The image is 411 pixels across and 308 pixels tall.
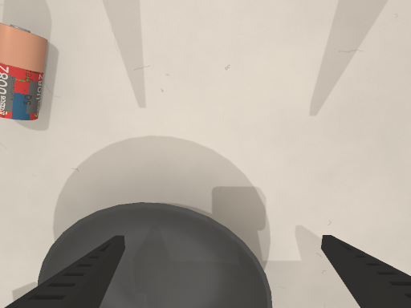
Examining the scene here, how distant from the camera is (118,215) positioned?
14.3cm

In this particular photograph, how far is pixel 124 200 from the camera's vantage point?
16.3 cm

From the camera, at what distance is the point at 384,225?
0.534 feet

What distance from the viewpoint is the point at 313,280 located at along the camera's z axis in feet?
0.57

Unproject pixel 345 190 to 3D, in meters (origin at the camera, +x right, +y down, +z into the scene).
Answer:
(0.100, 0.026, 0.157)

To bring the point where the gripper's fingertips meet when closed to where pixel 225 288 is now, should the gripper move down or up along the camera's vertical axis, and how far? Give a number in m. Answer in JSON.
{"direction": "down", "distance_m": 0.061}

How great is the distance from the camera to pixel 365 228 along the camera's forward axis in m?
0.16

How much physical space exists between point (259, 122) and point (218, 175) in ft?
0.15

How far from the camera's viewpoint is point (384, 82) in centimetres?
14.0

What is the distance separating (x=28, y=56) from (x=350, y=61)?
0.19 m

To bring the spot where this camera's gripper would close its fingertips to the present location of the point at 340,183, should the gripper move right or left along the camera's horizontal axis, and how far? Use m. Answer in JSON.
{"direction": "right", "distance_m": 0.086}

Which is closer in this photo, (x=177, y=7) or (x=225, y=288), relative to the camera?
(x=177, y=7)

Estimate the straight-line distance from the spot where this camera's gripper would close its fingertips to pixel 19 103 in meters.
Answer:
0.14

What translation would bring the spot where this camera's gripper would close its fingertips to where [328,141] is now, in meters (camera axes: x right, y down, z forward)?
(0.074, -0.052, 0.042)

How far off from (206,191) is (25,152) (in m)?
0.13

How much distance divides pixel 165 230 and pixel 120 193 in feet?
0.14

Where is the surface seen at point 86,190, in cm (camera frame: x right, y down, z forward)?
(-8.8, 2.7, 16.2)

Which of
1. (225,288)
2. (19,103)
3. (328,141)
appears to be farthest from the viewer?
(225,288)

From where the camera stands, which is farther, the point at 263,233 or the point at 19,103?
the point at 263,233

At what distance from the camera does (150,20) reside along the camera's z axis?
13.6cm

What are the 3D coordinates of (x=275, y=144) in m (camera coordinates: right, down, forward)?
(0.048, -0.006, 0.151)

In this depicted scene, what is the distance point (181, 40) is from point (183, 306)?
0.652ft

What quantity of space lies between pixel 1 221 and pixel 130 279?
0.11m

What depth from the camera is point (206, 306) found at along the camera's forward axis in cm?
17.8

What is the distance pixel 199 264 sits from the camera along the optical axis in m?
0.17

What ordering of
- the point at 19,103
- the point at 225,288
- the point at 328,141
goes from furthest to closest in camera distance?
the point at 225,288
the point at 328,141
the point at 19,103
